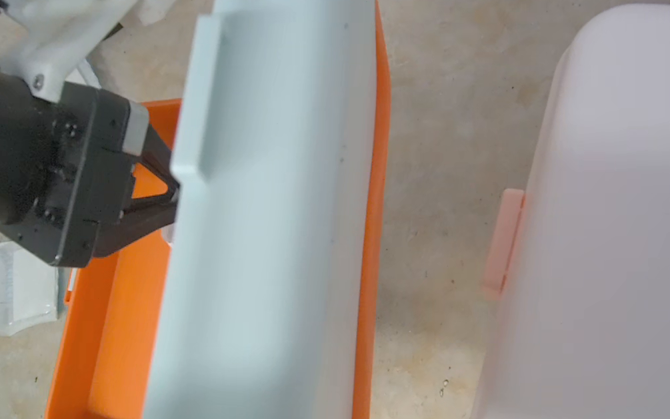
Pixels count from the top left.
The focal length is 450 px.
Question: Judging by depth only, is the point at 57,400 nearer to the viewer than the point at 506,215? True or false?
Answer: false

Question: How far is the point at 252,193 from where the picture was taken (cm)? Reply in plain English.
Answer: Maybe 8.0 cm.

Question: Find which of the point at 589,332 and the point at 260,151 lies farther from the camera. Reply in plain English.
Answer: Farther: the point at 589,332

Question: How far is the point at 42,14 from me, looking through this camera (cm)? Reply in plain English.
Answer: 17.2 cm or so.

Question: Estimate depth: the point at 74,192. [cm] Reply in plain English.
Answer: 16.3 cm, roughly.

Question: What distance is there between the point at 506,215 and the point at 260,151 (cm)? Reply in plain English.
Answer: That's roughly 15.6 cm.

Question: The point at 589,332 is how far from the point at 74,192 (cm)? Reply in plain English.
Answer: Straight line: 19.4 cm.

